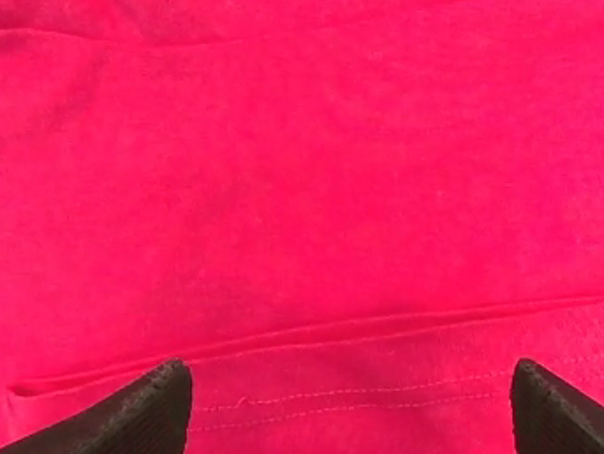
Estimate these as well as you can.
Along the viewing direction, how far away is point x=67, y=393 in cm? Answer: 20.3
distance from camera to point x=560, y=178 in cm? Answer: 19.3
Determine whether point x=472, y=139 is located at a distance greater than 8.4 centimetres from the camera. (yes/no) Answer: yes
